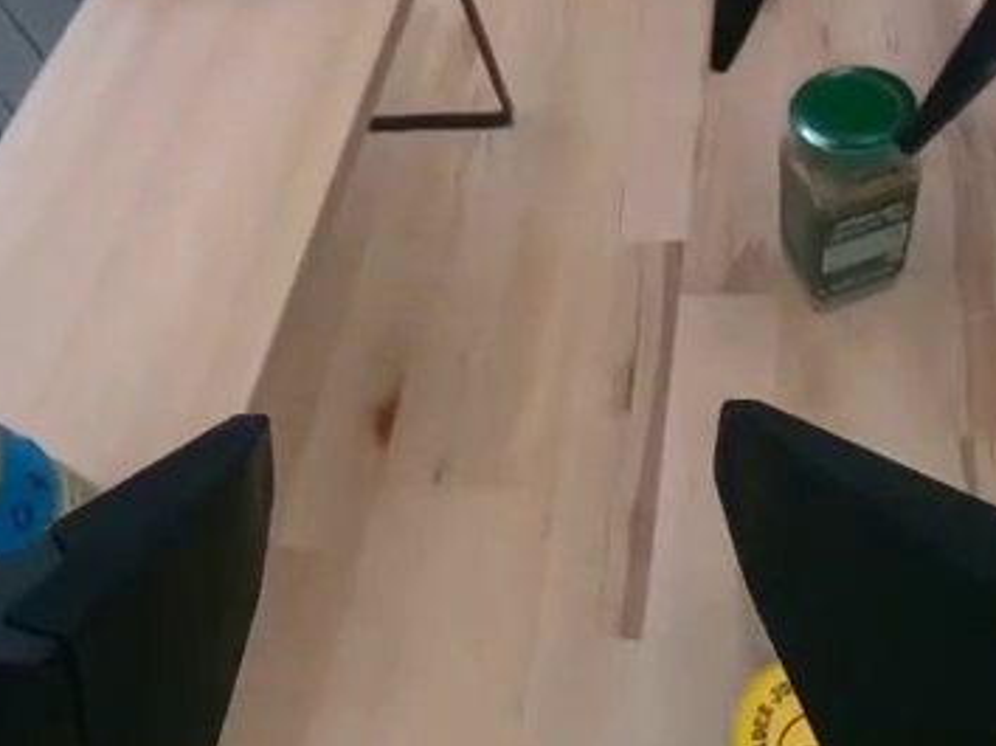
How far does the TCP still need to travel forward to reach the level of the green-lidded jar at (x=845, y=167)?
(1) 423 mm
(2) 735 mm
(3) 244 mm

3

Say whether the arm needs to shift left or right to align with the green-lidded jar at (x=845, y=167).
(1) left
(2) right

2

